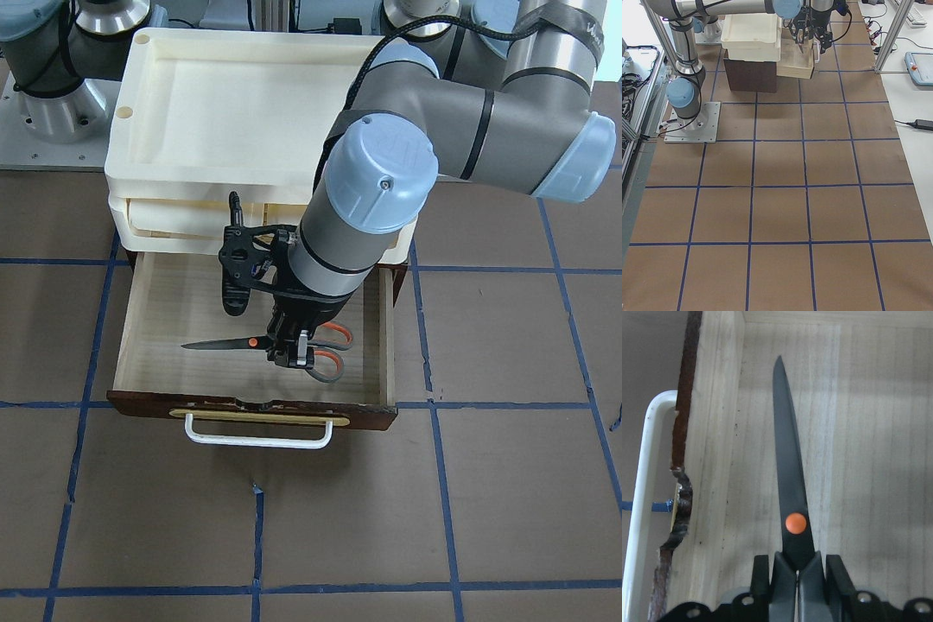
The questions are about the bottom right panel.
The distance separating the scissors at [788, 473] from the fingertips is 5.5 cm.
